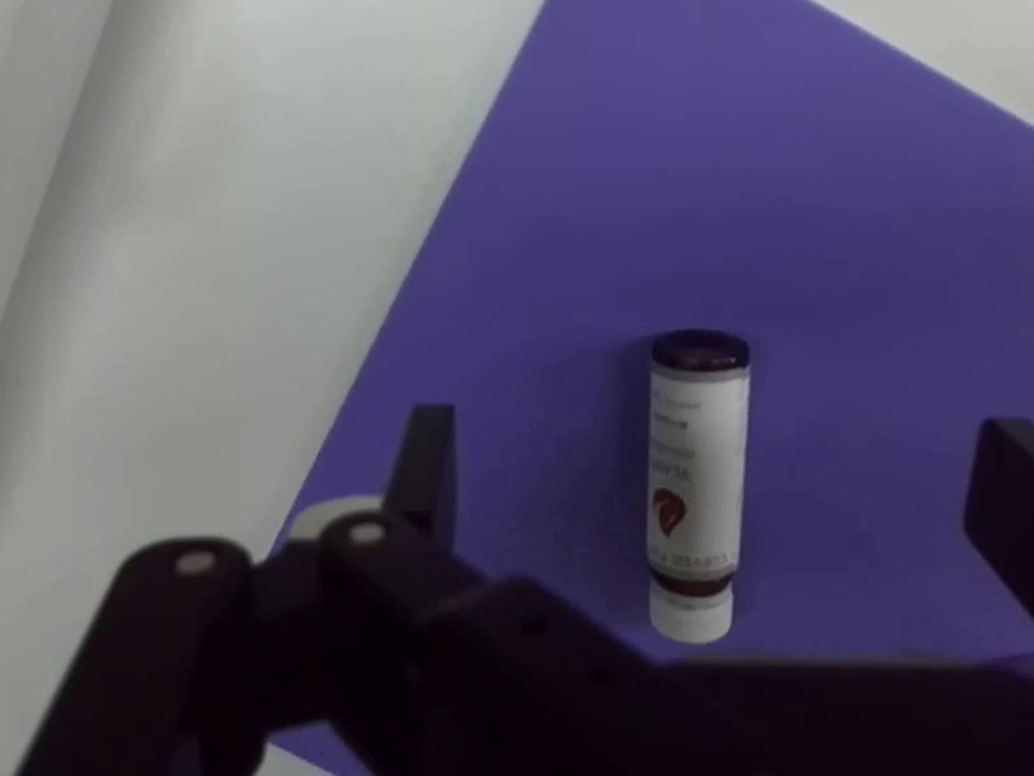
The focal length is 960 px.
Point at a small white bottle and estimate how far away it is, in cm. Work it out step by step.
Location: (698, 477)
Edges: (648, 484), (744, 489)
Span in pixels = sqrt((744 - 648)^2 + (489 - 484)^2) = 96 px
Physical span: about 2.4 cm
Distance = focal length * physical span / span in pixels = 960 * 2.4 / 96 = 24.0 cm
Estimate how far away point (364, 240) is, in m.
0.252
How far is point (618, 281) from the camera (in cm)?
24.7
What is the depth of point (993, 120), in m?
0.229
